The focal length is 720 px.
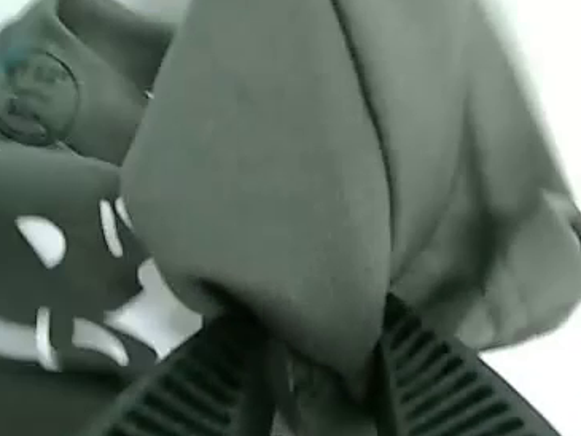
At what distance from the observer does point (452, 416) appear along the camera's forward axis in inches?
3.71

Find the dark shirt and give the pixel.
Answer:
[319,105]

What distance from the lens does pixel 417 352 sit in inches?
4.26

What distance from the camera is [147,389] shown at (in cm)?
10.1

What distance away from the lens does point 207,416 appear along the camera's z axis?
0.098 m

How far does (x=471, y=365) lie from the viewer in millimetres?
104

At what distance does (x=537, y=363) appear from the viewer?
218 millimetres

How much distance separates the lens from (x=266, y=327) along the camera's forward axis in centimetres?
12.1

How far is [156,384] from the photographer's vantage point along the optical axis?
10.3 cm
